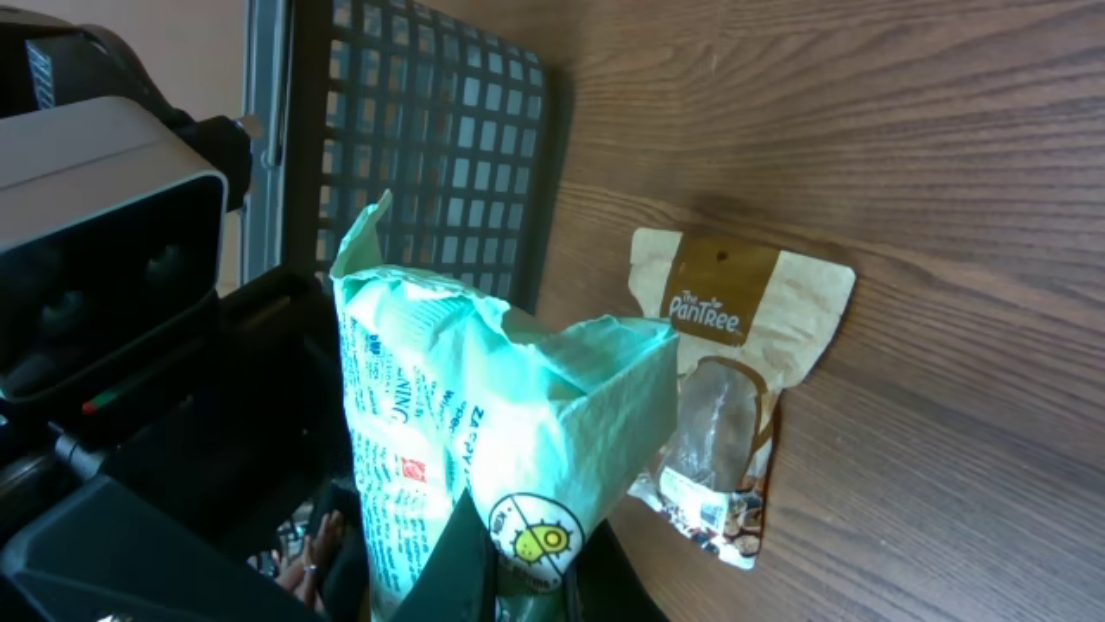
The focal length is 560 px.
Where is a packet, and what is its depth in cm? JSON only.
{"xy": [753, 299], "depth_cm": 34.1}
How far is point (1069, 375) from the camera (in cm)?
24.9
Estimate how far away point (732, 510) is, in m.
0.373
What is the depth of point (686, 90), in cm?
44.0
